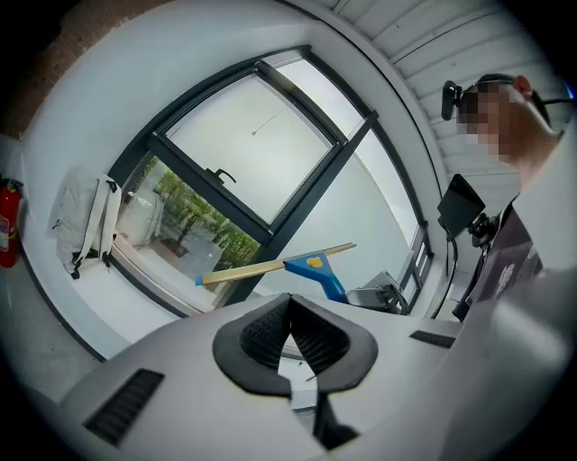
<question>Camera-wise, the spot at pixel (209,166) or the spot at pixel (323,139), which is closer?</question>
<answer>spot at pixel (209,166)</answer>
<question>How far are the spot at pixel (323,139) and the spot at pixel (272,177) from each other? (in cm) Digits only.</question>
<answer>51.1</answer>
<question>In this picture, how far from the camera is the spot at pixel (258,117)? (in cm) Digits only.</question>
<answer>71.2</answer>
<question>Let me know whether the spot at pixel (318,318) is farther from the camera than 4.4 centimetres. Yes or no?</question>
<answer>Yes</answer>
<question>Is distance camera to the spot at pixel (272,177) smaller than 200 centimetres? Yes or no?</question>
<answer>Yes</answer>
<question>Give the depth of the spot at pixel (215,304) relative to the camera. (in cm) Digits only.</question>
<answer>70.4</answer>
